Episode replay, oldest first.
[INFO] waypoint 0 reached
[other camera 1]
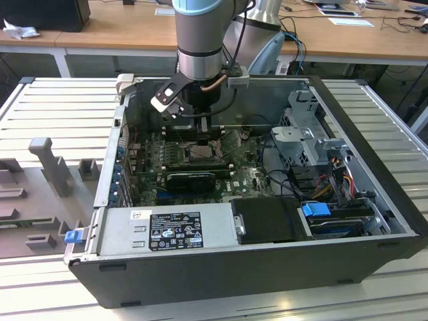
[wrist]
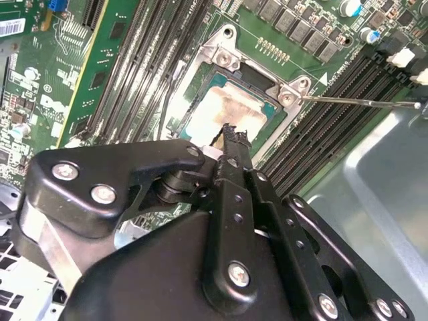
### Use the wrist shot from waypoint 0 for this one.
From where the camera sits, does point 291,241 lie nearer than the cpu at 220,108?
Yes

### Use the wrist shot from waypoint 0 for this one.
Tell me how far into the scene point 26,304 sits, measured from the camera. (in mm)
217mm

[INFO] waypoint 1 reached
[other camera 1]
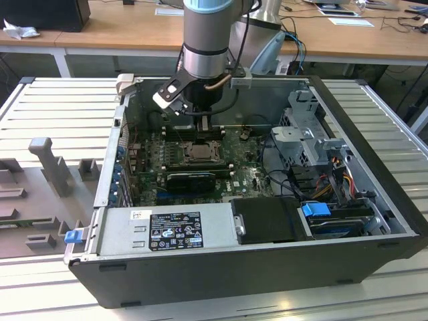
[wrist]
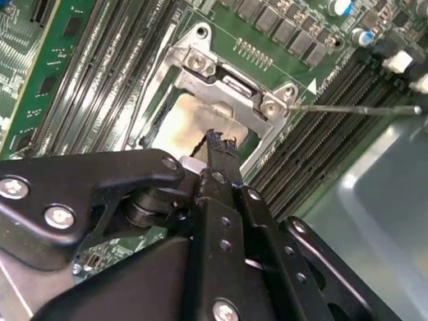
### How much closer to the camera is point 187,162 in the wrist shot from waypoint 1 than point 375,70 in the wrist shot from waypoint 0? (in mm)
26mm

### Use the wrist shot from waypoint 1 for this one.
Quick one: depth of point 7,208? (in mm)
60mm

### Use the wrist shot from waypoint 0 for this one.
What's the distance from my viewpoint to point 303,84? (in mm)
166mm

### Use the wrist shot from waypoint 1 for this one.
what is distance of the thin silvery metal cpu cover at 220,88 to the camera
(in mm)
169mm

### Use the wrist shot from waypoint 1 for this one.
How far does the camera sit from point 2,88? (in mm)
165mm

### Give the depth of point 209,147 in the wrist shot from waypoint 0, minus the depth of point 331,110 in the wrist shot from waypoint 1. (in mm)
-41mm

